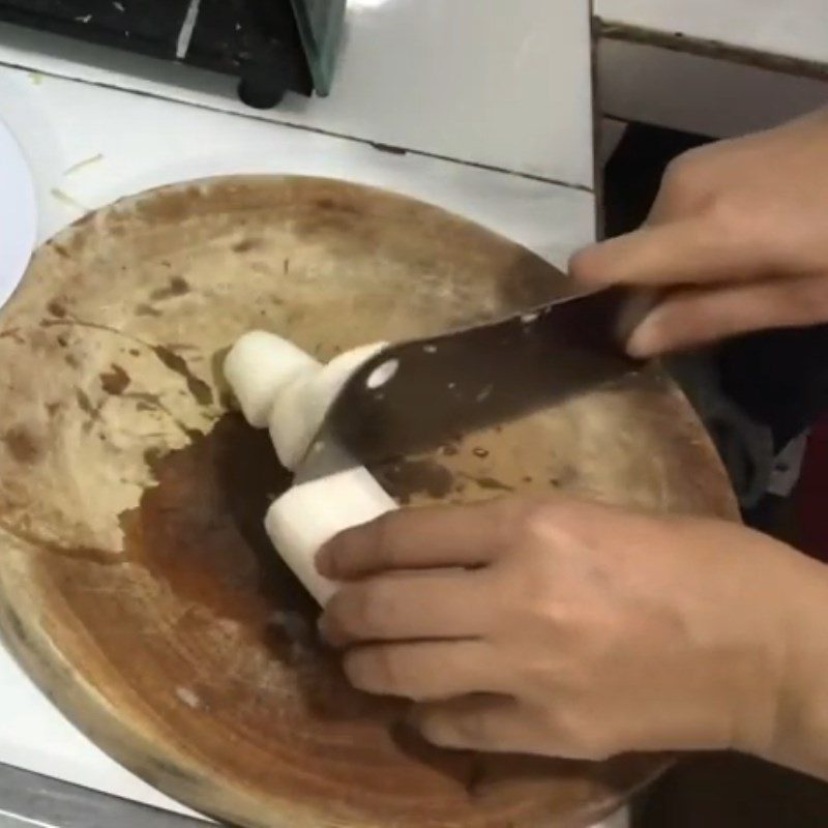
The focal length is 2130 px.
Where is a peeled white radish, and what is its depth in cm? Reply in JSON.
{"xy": [293, 431], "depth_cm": 79.1}
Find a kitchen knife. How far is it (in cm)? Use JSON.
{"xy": [482, 375], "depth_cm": 80.2}
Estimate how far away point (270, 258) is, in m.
0.862
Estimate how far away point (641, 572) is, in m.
0.713
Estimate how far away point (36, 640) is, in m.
0.731
